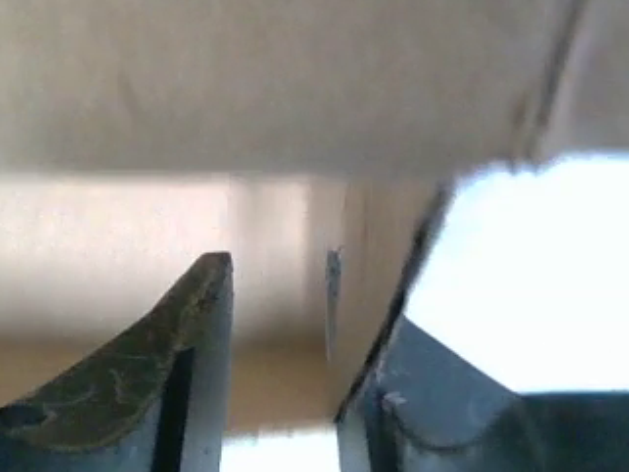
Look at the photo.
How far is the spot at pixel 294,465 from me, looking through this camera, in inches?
10.6 inches
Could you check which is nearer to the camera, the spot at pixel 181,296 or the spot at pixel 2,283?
the spot at pixel 181,296
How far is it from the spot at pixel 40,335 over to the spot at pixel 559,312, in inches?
6.8 inches
